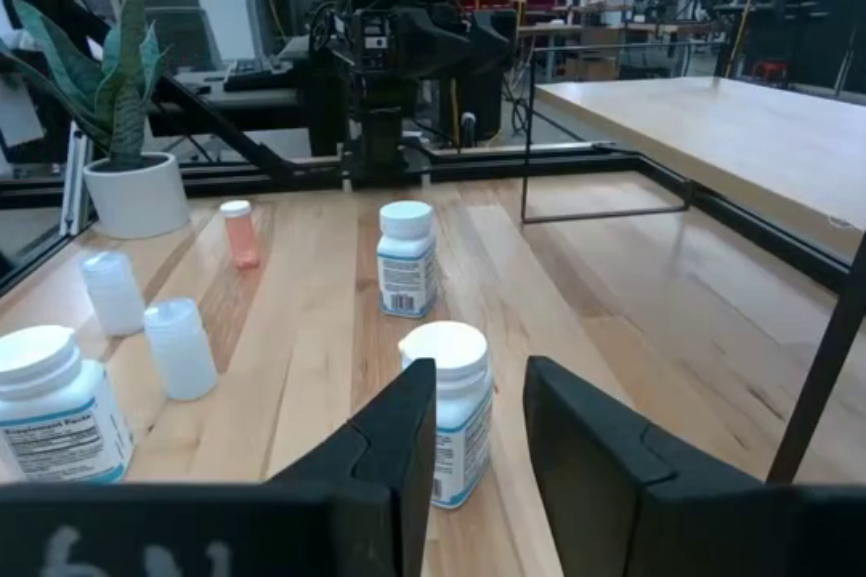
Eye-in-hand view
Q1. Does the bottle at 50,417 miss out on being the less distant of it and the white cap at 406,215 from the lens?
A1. no

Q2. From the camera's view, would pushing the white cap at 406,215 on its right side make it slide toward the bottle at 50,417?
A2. yes

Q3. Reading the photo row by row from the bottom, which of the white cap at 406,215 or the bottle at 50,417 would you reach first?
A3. the bottle

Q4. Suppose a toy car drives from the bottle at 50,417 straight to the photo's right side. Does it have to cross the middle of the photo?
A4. yes

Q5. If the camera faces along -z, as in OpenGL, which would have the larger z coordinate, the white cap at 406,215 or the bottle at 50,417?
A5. the bottle

